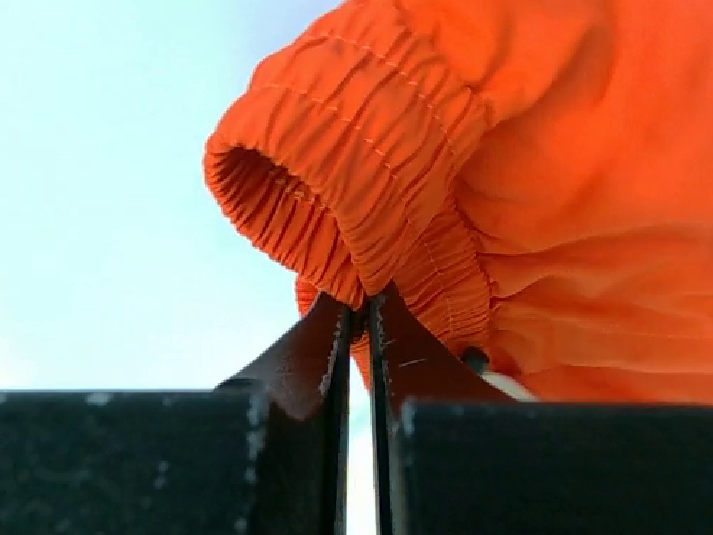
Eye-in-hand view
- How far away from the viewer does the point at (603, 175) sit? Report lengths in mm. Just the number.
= 195
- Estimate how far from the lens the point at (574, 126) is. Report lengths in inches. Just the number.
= 7.5
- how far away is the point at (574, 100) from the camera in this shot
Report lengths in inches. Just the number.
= 7.3
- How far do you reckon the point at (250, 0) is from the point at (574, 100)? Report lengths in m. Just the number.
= 0.181
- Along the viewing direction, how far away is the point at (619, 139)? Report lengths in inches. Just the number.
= 7.6
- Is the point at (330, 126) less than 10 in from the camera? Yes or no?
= Yes.
